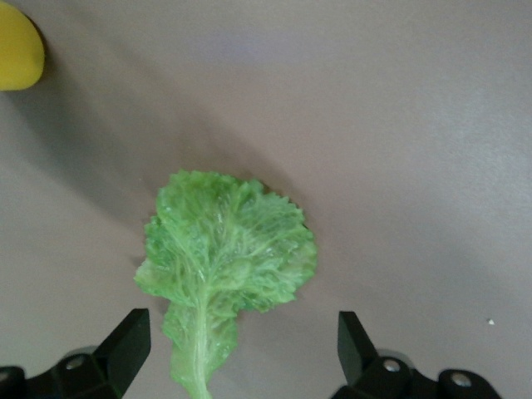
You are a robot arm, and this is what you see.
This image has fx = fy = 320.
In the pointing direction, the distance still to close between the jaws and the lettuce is 44 mm.
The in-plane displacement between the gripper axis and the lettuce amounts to 12 mm to the left and 26 mm up.
